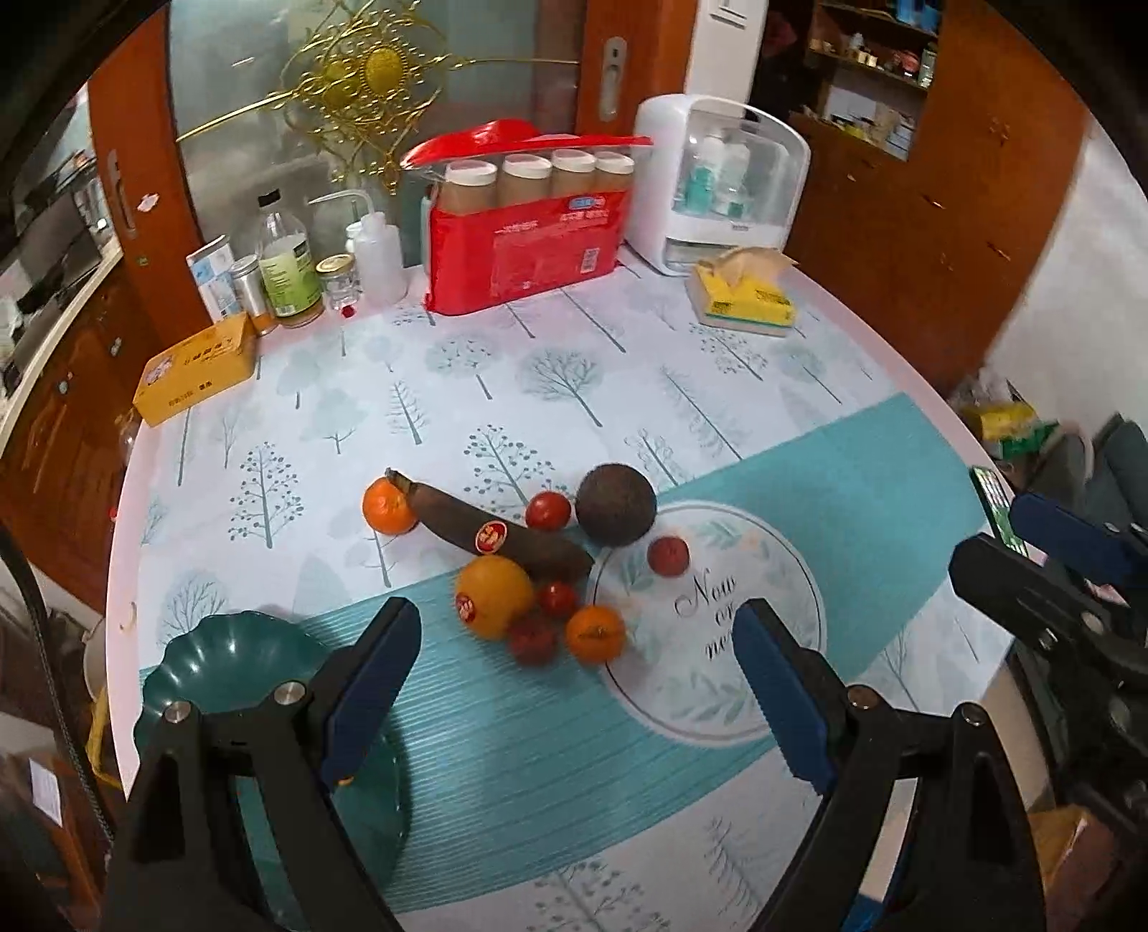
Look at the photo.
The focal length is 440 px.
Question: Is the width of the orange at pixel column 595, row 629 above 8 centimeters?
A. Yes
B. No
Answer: B

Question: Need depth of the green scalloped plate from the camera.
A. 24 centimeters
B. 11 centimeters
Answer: A

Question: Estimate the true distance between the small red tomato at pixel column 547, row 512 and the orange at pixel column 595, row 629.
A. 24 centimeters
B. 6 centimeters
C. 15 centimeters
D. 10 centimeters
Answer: D

